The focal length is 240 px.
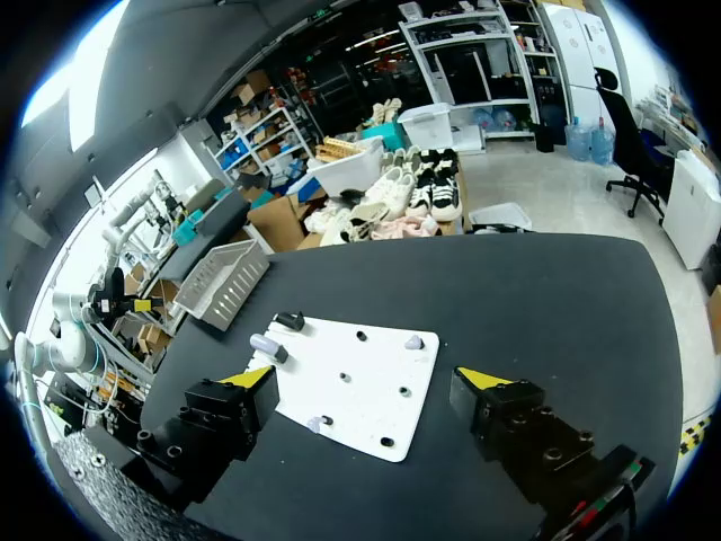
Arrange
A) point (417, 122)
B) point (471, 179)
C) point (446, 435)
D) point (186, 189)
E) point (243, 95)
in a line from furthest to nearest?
point (186, 189), point (243, 95), point (471, 179), point (417, 122), point (446, 435)

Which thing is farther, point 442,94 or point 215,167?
point 215,167

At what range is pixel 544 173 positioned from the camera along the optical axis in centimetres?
155.0

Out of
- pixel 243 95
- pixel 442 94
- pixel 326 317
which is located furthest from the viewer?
pixel 243 95

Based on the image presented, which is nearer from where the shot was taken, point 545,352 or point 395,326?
point 545,352

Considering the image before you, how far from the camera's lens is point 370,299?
369mm

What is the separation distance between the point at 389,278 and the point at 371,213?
0.553m

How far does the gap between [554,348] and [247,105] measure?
4.534 metres

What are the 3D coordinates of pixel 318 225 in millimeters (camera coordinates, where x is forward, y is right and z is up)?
(1091, -224, 271)

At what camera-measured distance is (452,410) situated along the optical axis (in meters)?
0.213

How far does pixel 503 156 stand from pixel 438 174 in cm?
186.4

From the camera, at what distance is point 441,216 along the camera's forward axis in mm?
777

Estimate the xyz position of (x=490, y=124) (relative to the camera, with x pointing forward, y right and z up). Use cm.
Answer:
(208.8, 149.7, 189.9)

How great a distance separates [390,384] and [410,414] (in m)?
0.044

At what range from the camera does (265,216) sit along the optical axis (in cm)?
162.4

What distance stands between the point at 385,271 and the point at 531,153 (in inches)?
104.96

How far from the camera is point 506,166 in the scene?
1.838 m

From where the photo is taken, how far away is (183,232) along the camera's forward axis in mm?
1621

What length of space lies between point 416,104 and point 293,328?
140.95 inches

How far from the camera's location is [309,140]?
10.078ft

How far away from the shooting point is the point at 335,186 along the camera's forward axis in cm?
127.9

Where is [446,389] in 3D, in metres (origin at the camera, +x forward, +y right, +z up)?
(0.232, 0.089, -0.117)

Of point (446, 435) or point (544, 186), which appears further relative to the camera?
point (544, 186)
